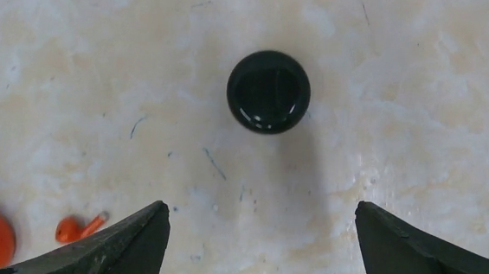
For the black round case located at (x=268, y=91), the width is 1.9 in.
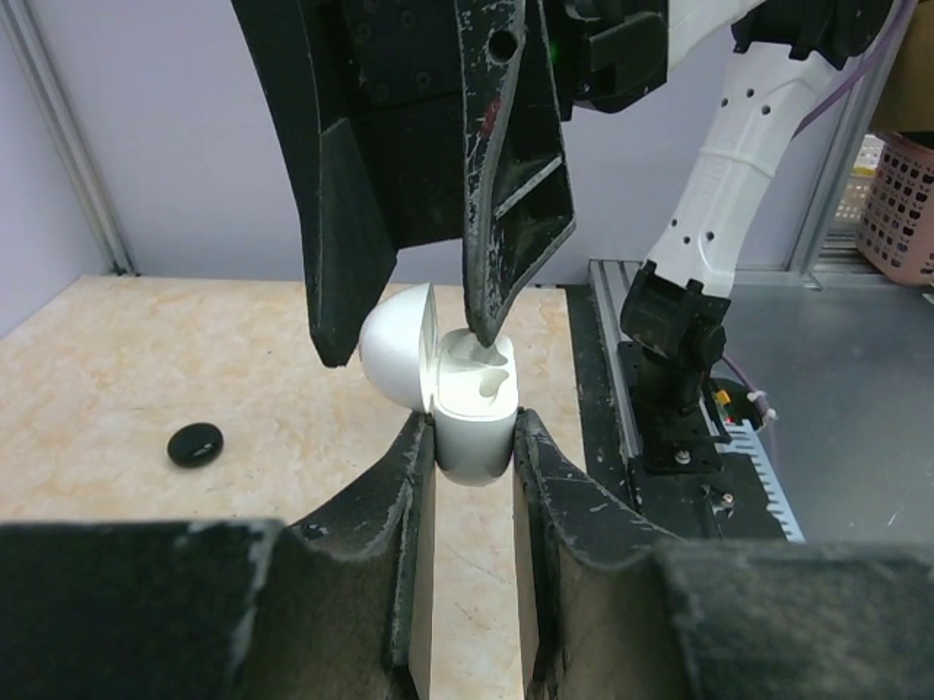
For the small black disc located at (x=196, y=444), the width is 1.9 in.
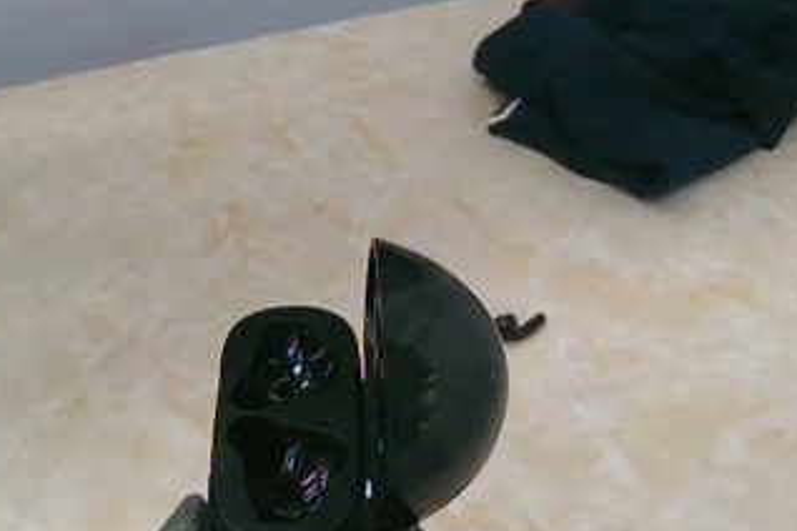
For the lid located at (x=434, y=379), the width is 0.7 in.
